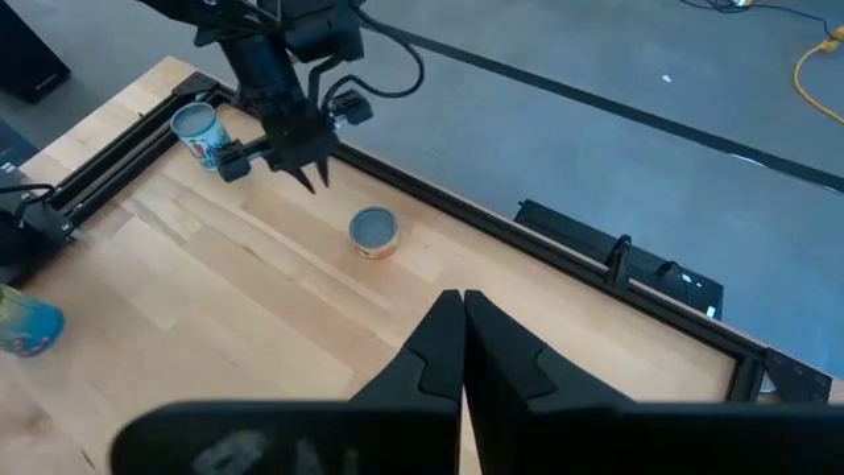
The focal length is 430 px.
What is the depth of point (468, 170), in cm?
169.5
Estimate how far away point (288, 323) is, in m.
0.539
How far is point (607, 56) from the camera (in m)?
1.965
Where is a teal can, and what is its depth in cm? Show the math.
Position in the image: (30, 317)
Endpoints: (32, 298), (32, 355)
Size in the image = 355 - 298 = 57 px
True size ≈ 7.4 cm
Distance = focal length × true size / size in the image = 430 × 7.4 / 57 = 55.8 cm
